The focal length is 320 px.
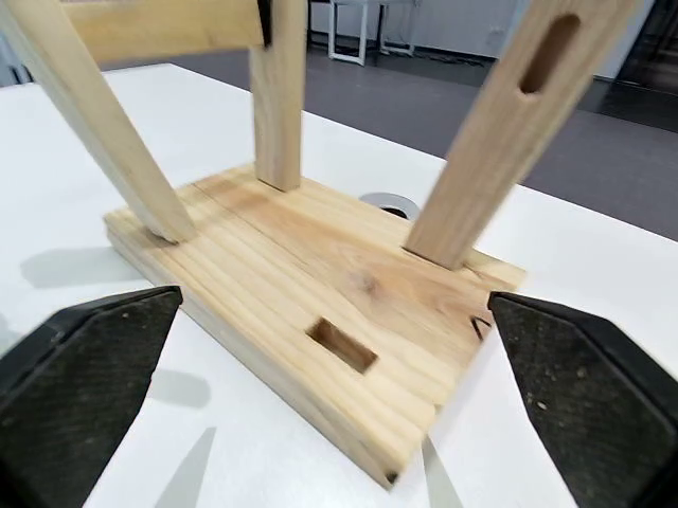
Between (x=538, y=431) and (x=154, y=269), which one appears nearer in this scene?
(x=538, y=431)

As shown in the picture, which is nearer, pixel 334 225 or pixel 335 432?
pixel 335 432

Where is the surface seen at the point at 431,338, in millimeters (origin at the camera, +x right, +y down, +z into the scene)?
(43, 29, 145)

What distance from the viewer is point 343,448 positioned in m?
0.129

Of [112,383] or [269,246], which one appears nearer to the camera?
[112,383]

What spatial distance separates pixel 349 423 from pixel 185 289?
0.104 m

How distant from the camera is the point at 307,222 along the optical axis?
21.1 cm

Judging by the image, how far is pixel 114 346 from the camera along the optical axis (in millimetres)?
70

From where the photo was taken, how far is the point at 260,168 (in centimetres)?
24.2

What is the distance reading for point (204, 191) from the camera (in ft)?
0.772

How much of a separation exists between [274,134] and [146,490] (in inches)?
7.88

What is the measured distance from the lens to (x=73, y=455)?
0.059m

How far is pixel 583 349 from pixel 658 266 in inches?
10.06

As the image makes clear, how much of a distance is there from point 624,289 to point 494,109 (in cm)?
17.0

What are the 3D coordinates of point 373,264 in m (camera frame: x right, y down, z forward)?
(0.020, -0.005, 0.182)

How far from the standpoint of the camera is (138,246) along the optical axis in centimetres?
18.5

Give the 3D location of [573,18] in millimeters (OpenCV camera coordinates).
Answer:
(81, -87, 108)

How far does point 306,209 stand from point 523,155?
0.436ft

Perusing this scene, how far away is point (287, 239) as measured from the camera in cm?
19.6

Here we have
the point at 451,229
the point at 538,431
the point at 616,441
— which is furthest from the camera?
the point at 451,229

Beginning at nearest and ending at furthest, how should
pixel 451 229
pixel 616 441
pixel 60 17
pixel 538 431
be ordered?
pixel 616 441 < pixel 538 431 < pixel 60 17 < pixel 451 229

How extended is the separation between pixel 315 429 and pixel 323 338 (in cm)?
3.9

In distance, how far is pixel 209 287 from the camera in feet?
0.534
